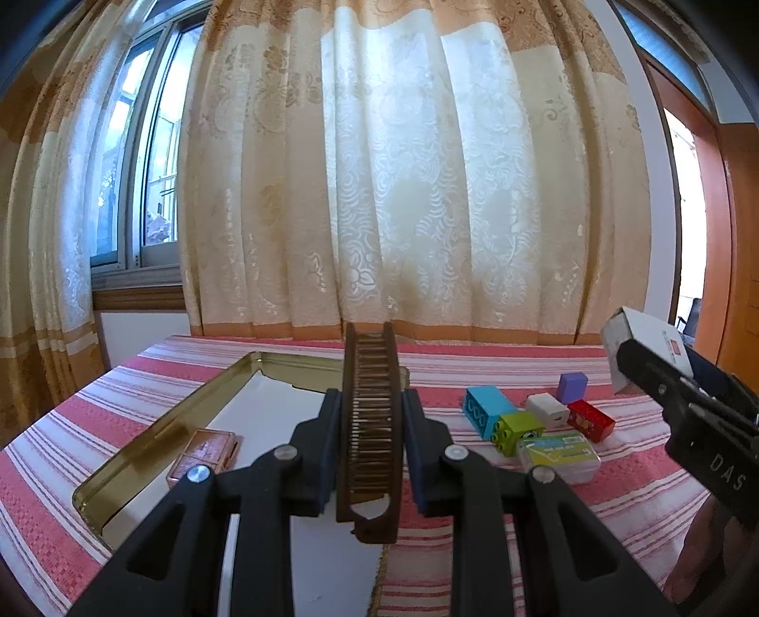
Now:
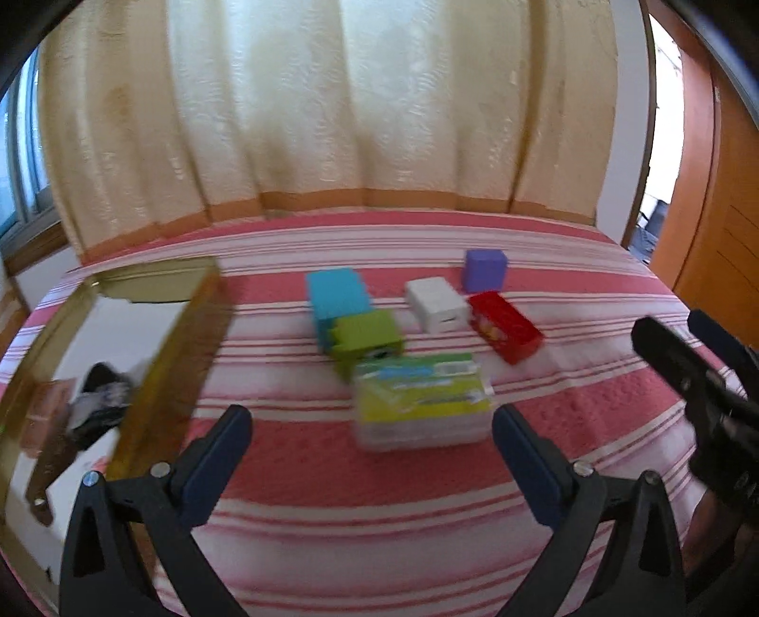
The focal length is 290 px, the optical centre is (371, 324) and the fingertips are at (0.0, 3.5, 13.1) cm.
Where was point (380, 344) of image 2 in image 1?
[531, 429]
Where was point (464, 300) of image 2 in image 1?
[565, 406]
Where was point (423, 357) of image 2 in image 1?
[554, 436]
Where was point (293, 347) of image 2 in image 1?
[462, 436]
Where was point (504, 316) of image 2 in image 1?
[591, 413]
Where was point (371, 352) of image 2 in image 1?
[526, 434]
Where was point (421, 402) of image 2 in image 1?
[562, 456]
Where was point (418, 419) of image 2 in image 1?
[562, 465]
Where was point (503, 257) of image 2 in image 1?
[585, 377]
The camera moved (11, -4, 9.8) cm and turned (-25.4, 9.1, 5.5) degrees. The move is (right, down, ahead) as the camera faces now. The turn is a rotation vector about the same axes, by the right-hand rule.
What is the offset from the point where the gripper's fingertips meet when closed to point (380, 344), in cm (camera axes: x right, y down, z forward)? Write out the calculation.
In image 1: (531, 429)
Lens distortion: too large to triangulate
Depth: about 17.3 cm
Right of the camera = (x - centre x) * depth / focal length = (380 - 371) * 17.3 / 290 = 0.5 cm
Down from the camera = (y - centre y) * depth / focal length = (344 - 324) * 17.3 / 290 = 1.2 cm
Offset = (right, down, depth) - fingertips = (0.5, 1.2, 17.3) - (0.0, 3.5, 13.1) = (0.5, -2.3, 4.2) cm
Between the fingers? no
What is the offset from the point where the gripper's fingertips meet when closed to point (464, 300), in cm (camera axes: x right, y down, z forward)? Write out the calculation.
In image 1: (565, 406)
Lens distortion: too large to triangulate
Depth: about 22.4 cm
Right of the camera: about 7.5 cm
Down from the camera: about -2.0 cm
Offset = (right, down, depth) - fingertips = (7.5, -2.0, 22.4) - (0.0, 3.5, 13.1) = (7.5, -5.5, 9.3) cm
Between the fingers? no
